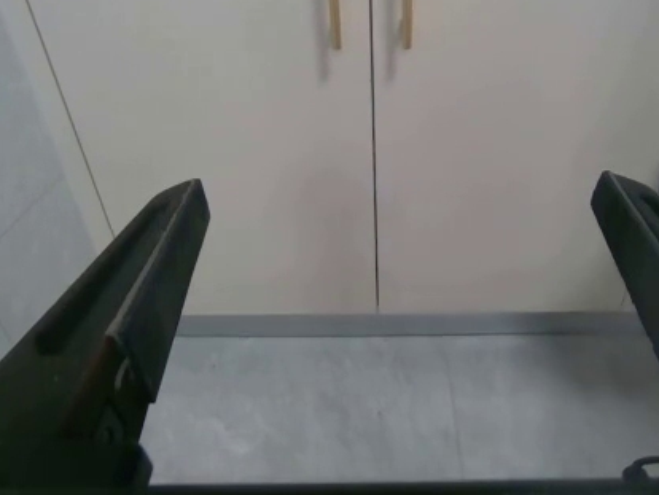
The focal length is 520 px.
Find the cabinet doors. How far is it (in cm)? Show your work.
Position in the image: (366, 99)
Edges: (71, 121), (370, 114)
Apparent span = sqrt((370 - 71)**2 + (121 - 114)**2) = 299 px
True span ~ 39.3 cm
Depth = focal length * true span / apparent span = 520 * 39.3 / 299 = 68.3 cm
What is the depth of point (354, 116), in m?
0.685
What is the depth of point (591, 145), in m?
0.708
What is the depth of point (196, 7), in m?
0.599
